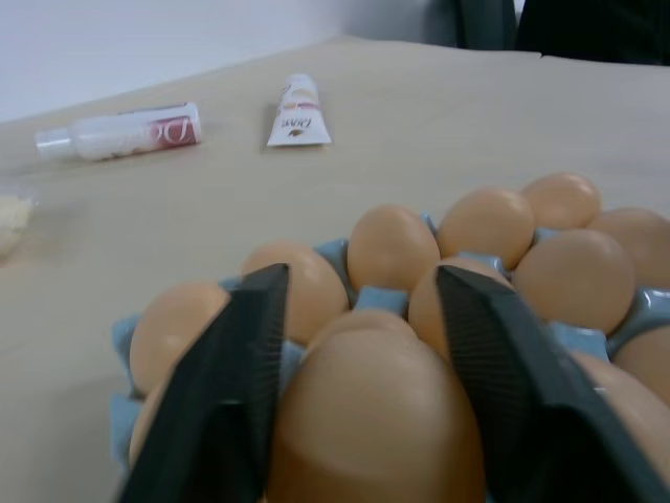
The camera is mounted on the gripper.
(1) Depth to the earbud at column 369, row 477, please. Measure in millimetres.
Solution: I don't see any earbud in this image.
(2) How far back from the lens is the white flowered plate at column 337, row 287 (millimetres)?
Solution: I don't see the white flowered plate anywhere in the frame.
